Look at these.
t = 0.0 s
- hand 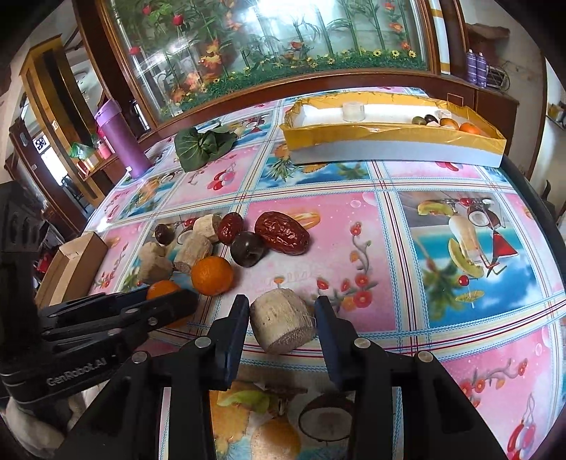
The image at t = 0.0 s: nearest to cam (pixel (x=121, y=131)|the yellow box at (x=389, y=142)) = The yellow box at (x=389, y=142).
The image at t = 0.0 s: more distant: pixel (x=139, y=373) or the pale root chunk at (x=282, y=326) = The pale root chunk at (x=282, y=326).
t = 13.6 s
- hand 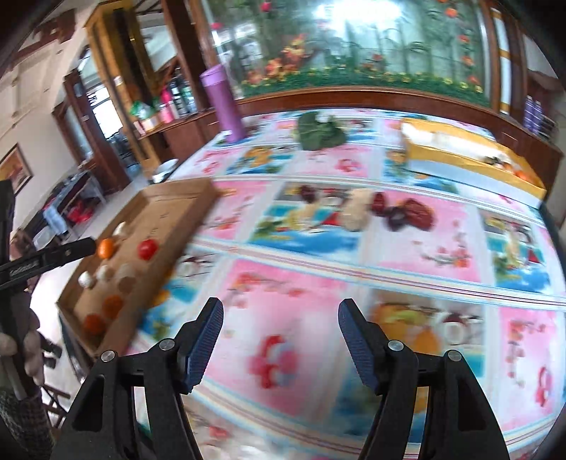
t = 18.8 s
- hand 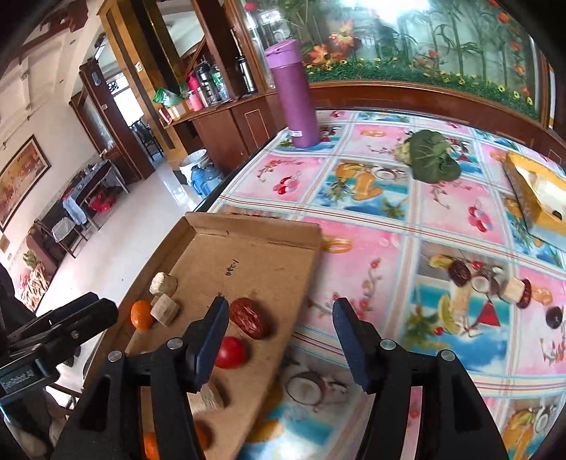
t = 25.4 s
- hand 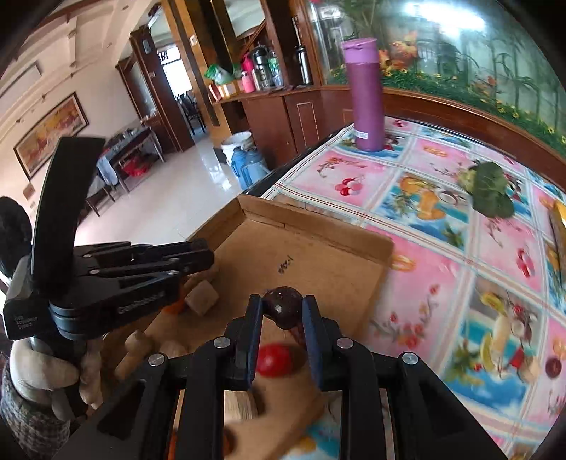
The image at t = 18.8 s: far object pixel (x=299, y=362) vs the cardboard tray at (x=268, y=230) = The cardboard tray at (x=268, y=230).
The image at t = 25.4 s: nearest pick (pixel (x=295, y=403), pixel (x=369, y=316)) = Pixel (x=295, y=403).
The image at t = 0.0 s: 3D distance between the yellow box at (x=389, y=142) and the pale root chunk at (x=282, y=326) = 21 cm.
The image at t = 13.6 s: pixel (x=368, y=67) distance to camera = 87 cm.
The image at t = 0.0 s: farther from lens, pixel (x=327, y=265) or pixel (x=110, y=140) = Pixel (x=110, y=140).
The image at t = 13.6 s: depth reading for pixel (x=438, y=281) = 17 cm.
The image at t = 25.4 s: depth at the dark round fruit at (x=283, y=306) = 12 cm.
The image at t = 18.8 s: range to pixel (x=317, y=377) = 15 cm.
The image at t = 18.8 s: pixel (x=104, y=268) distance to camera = 175 cm.
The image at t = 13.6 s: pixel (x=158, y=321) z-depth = 21 cm.
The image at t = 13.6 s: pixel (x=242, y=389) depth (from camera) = 15 cm.
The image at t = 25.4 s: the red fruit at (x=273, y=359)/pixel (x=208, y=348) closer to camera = Pixel (x=208, y=348).
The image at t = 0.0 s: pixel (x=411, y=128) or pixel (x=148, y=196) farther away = Pixel (x=148, y=196).
